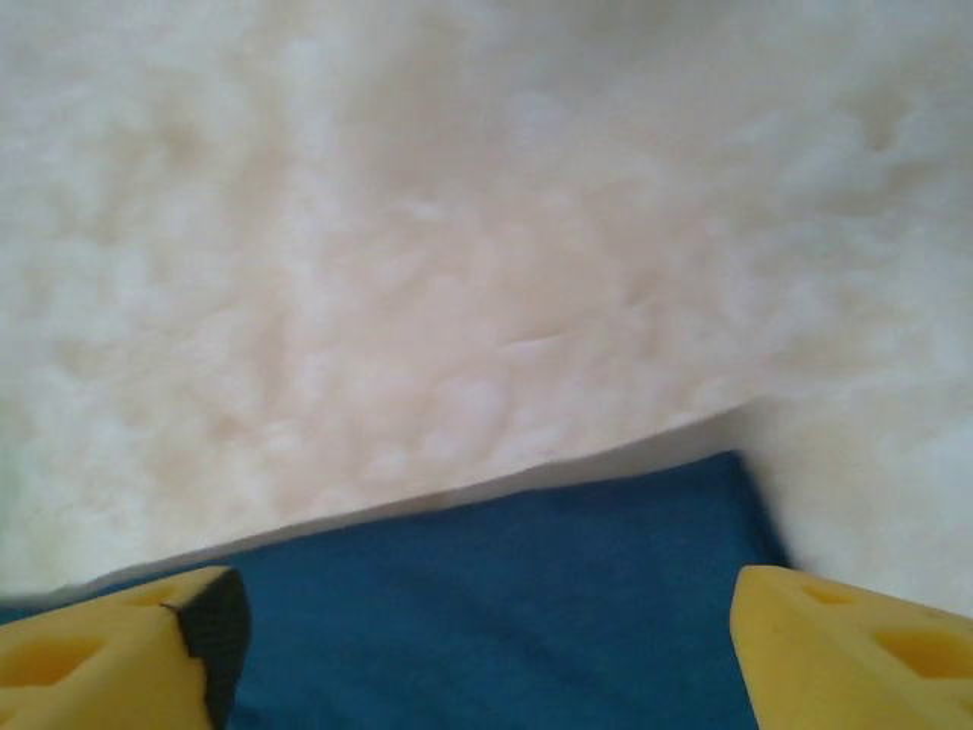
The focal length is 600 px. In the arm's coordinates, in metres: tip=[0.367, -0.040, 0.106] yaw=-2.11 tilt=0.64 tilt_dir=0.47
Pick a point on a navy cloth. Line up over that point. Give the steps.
Navy cloth: at (569, 607)
Where the gripper would land: (664, 456)
Offset right in the picture ≈ -0.028 m
Offset up in the picture ≈ -0.054 m
Picture right, in the arm's axes = (cos(yaw), sin(yaw)) = (cos(-2.11), sin(-2.11)) = (-0.513, -0.858)
Picture up, in the arm's axes = (-sin(yaw), cos(yaw)) = (0.858, -0.513)
Move = offset right * picture right + offset up * picture up = -0.028 * (-0.513, -0.858) + (-0.054) * (0.858, -0.513) = (-0.032, 0.052) m
Target = tip + move = (0.367, -0.040) + (-0.032, 0.052) = (0.335, 0.012) m
Length of the move = sqrt((-0.032)^2 + 0.052^2) = 0.061 m
Lined up already (within 0.02 m)? 0.061 >= 0.02, so no
